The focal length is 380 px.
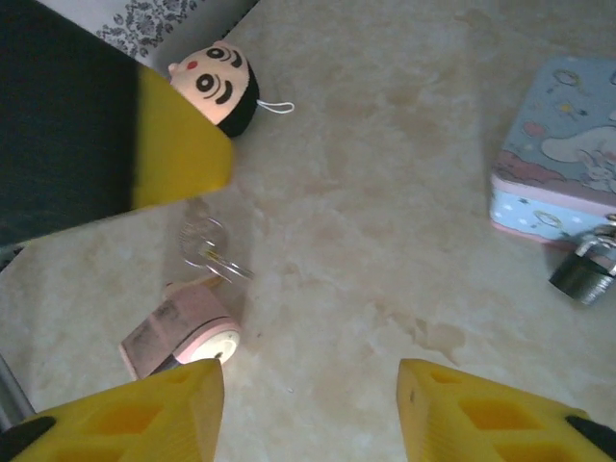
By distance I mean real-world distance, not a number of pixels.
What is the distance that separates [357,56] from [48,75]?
47.7 cm

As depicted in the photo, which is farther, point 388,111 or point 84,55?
point 388,111

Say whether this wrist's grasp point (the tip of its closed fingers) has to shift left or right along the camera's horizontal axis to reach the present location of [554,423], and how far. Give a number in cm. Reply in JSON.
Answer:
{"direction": "right", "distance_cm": 4.0}

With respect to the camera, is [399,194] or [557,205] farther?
[399,194]

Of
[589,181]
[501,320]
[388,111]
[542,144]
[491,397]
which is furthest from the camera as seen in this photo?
[388,111]

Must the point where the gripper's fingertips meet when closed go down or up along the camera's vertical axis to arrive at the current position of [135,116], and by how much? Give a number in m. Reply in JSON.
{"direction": "up", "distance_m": 0.063}

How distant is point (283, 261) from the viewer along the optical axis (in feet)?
1.24

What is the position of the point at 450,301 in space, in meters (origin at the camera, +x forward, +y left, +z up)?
(0.309, -0.117, -0.054)

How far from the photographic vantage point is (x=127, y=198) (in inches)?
3.51

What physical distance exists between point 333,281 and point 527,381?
0.553 feet

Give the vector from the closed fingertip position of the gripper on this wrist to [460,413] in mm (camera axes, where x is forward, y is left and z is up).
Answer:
(-28, -26, 4)

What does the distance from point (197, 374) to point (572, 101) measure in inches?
12.62

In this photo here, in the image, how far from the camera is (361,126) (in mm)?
432

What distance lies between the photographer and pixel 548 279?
0.29m

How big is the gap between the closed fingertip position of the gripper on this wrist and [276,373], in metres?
0.25

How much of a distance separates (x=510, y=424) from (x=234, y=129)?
442mm

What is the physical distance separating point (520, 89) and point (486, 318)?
0.816 feet

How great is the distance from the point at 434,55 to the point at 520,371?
361 mm

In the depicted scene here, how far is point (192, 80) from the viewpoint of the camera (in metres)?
0.43

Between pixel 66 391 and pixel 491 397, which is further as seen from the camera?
pixel 66 391

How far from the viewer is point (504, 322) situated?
0.29 metres

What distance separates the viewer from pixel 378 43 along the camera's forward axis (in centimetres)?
49.3

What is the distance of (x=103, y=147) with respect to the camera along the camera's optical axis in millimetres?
84

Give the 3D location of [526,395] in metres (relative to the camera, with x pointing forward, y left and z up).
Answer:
(0.072, -0.042, -0.031)

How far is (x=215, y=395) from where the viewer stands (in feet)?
0.28

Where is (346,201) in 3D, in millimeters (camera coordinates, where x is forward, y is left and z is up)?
(389, -39, 34)

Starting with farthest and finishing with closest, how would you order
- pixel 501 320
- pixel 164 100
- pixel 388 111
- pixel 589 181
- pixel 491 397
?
pixel 388 111
pixel 501 320
pixel 589 181
pixel 164 100
pixel 491 397
